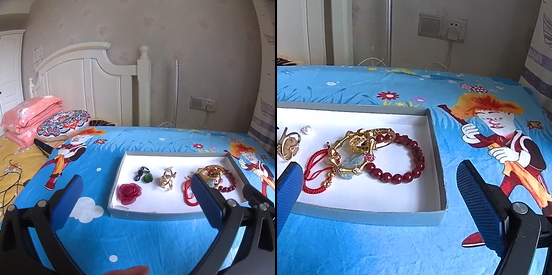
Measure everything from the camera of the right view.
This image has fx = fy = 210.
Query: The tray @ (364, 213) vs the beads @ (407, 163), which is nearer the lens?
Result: tray
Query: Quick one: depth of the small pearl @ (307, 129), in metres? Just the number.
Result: 0.284
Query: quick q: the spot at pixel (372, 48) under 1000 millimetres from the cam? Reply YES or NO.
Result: YES
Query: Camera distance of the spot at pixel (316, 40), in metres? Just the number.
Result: 0.765
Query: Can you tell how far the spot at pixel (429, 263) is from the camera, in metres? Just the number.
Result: 0.177
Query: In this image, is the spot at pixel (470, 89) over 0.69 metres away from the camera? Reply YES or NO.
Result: NO
